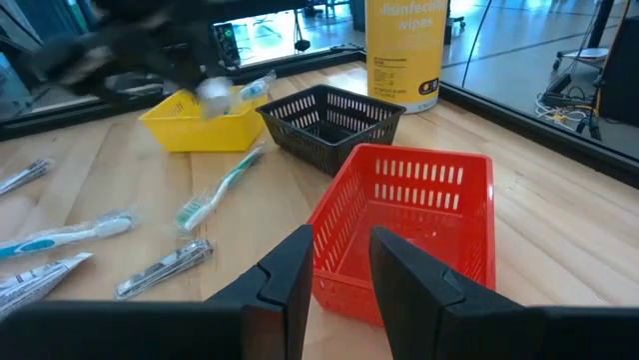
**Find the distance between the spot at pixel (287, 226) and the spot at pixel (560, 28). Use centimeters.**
497.9

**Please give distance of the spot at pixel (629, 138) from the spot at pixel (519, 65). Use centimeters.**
151.7

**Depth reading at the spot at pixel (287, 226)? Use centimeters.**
30.4

